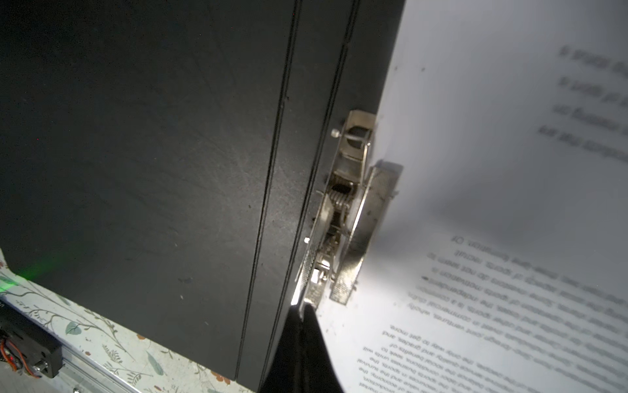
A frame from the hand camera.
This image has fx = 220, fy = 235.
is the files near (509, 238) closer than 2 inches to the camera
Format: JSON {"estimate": false}
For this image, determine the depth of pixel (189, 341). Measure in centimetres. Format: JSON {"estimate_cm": 17.0}
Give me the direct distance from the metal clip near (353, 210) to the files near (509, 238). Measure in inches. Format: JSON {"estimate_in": 2.4}
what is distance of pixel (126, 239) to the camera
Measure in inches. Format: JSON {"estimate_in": 5.8}
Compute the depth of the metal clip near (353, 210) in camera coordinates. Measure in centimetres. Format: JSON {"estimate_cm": 9.9}
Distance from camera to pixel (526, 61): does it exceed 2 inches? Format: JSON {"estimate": true}
